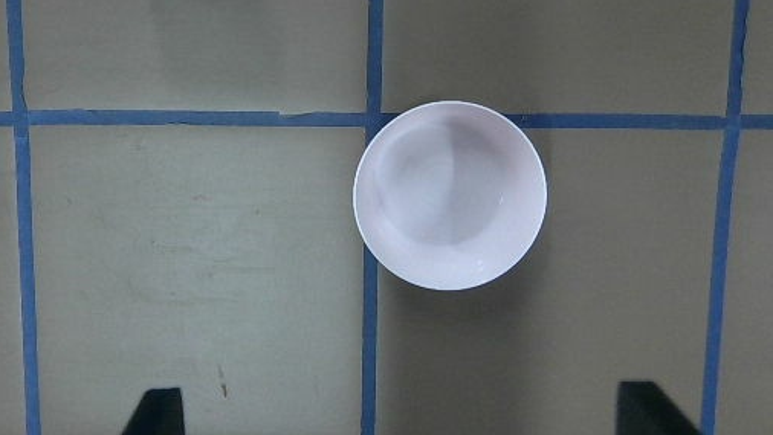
1. Left or right of the gripper: the pink bowl at (449, 193)?
Right
2. Along the tool's pointing axis, how far past the tip is the pink bowl at (449, 193)?
32.3 centimeters
